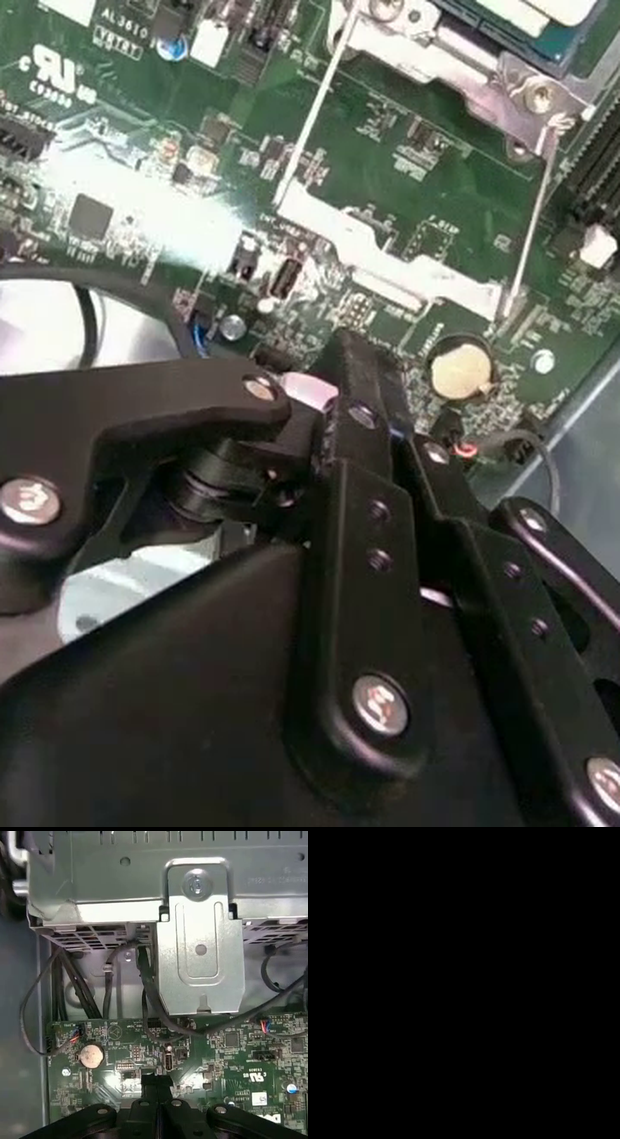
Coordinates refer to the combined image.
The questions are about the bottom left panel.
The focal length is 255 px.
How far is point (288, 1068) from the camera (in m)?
0.225
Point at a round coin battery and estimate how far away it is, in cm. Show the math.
Location: (91, 1054)
Opposite edges: (83, 1065), (100, 1047)
Span in the image = √((100 − 83)² + (1065 − 1047)²) = 25 px
Physical span ≈ 2.1 cm
Depth = focal length × physical span / span in the image = 255 × 2.1 / 25 = 21.4 cm
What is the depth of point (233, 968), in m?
0.143
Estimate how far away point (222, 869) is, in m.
0.144
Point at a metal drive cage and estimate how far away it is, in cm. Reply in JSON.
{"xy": [199, 927], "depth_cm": 14.3}
